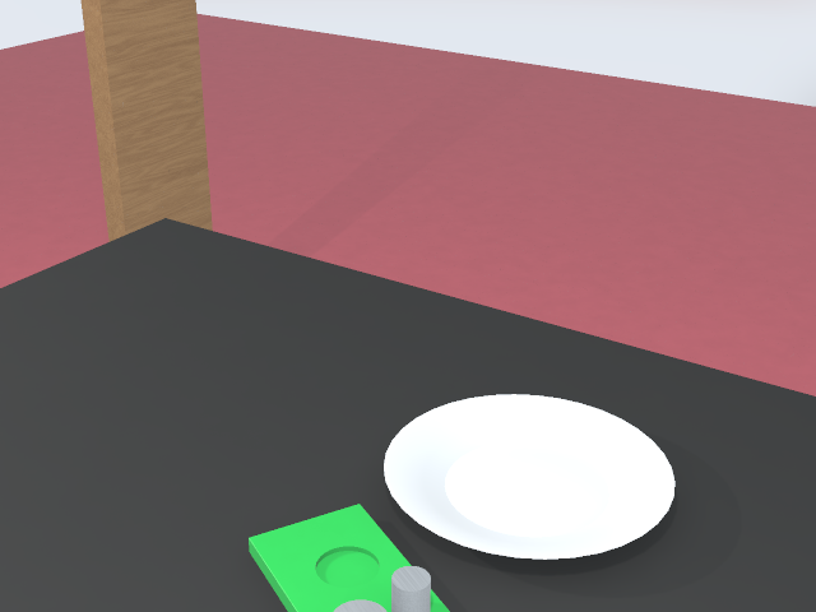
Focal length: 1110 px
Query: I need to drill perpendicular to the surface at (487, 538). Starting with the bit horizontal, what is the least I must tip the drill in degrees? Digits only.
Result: 68
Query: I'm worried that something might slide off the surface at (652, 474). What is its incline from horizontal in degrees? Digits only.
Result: 23
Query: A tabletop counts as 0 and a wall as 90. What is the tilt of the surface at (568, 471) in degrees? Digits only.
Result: 0
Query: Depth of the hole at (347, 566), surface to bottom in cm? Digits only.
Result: 0.4
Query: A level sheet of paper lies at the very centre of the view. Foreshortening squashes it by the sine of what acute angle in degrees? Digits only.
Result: 26
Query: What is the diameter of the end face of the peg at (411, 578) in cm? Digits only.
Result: 2.5
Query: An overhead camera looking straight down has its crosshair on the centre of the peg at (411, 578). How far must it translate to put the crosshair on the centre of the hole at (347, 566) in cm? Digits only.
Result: 6.2
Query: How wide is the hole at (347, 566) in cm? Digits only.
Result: 4.4
